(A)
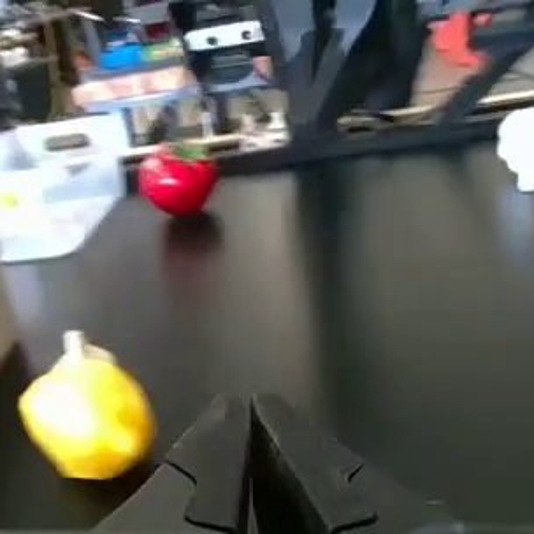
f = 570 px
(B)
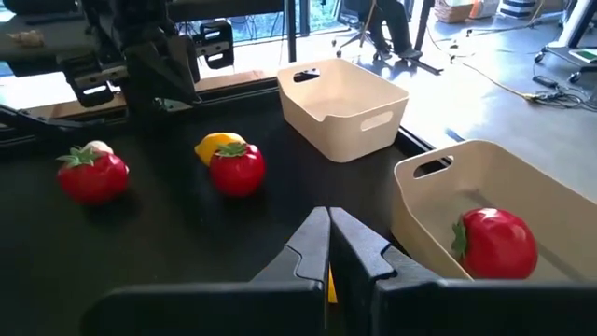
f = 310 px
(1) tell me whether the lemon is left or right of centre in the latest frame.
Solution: left
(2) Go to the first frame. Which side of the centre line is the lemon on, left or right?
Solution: left
